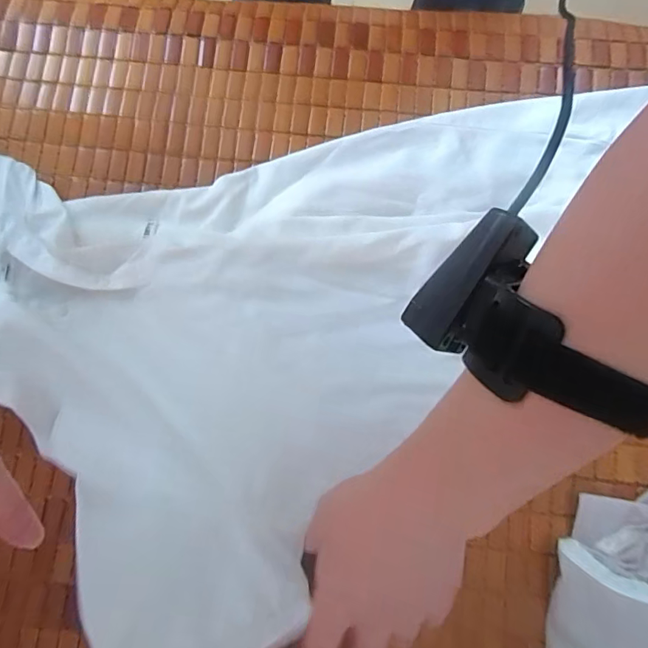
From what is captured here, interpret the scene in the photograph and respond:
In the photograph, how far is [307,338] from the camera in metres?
0.393

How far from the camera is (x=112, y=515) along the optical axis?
0.351 m

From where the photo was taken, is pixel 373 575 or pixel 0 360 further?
pixel 0 360

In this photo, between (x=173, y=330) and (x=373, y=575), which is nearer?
(x=373, y=575)

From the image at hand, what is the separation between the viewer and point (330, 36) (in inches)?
19.10

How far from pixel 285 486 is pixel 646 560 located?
295 mm

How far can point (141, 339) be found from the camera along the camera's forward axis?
0.388 m

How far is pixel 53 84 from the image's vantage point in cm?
47.1

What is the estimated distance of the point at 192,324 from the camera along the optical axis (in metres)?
0.386

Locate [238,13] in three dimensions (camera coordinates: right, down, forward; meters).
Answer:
(-0.094, -0.339, 0.493)

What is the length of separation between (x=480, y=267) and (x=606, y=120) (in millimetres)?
375

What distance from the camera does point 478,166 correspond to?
17.74 inches

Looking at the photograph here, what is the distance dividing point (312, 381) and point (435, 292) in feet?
0.583

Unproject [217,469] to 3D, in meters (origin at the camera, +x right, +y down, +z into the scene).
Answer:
(-0.082, 0.108, 0.360)

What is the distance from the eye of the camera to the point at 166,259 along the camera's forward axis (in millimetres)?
401

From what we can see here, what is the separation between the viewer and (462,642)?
0.418 meters

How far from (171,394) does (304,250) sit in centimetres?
16.2

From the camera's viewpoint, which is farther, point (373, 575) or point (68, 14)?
point (68, 14)

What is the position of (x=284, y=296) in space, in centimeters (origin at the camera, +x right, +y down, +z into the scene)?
(-3.5, -2.4, 39.5)

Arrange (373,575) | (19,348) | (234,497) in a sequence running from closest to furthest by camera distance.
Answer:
(373,575) < (234,497) < (19,348)

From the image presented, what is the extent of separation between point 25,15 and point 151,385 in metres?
0.434

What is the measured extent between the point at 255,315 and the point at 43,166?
0.918ft

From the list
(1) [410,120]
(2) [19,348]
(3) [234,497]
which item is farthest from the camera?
(1) [410,120]
